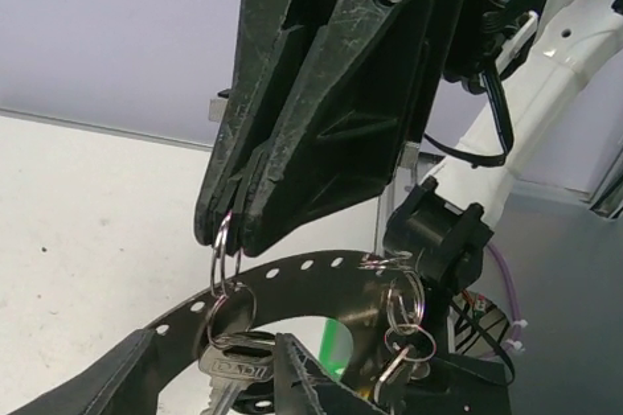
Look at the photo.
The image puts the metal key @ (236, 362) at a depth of 15.8 centimeters.
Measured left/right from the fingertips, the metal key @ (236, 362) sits 0.5 centimeters to the right.
